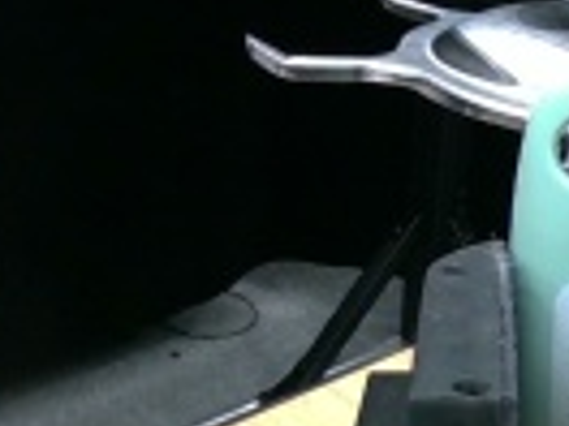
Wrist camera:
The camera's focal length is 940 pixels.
### Compare point (351, 187) with point (105, 101): which one is closer to the camera?
point (105, 101)

### Estimate depth: point (247, 350).
1.84 metres

### camera to point (79, 169) distance pls
1.61 metres

